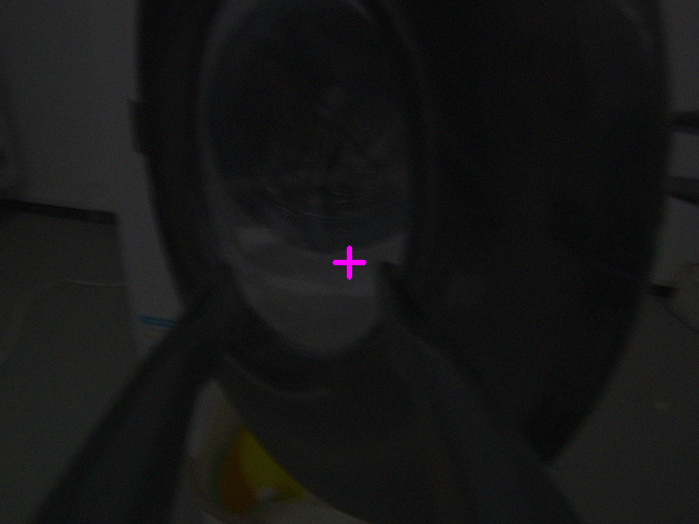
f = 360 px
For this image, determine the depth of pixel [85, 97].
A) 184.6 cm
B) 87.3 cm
B
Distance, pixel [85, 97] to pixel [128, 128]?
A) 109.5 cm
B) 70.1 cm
B
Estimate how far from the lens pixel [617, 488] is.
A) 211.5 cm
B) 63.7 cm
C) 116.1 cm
B
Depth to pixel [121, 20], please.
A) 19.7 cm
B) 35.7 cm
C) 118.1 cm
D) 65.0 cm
B
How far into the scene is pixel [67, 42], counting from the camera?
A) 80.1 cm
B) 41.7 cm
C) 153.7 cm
A
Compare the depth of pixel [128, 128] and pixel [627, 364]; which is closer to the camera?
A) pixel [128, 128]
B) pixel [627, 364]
A
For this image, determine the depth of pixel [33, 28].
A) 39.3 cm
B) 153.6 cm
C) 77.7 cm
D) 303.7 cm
C
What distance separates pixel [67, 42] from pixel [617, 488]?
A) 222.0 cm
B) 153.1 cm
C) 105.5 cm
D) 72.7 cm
B
